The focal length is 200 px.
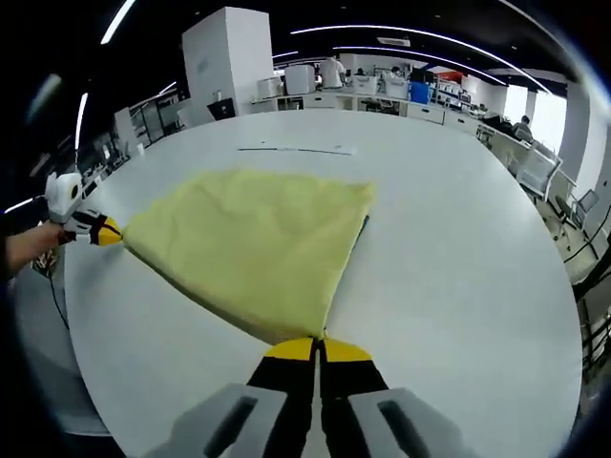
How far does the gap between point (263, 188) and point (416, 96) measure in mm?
2275

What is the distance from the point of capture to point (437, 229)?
20.5 cm

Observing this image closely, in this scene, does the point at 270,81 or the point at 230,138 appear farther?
the point at 270,81

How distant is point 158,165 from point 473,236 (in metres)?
0.896

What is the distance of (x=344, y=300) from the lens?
0.509ft

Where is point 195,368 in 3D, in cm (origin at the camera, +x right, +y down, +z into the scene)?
(-9.5, 9.8, 11.5)

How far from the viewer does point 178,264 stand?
178 millimetres

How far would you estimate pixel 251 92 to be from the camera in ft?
7.117

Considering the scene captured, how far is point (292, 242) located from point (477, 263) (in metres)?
0.199

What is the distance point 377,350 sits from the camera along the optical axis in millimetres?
125

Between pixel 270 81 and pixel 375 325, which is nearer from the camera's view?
pixel 375 325

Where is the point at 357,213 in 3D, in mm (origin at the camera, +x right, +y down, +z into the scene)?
(45, -34, 213)

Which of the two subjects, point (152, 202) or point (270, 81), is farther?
point (270, 81)

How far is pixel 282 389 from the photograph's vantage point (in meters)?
0.062

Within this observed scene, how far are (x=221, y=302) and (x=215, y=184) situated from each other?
9.18 inches

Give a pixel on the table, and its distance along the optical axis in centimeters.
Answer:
(458, 248), 18.2 centimeters

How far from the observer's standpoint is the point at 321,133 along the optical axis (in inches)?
19.30

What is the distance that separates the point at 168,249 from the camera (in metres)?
0.193
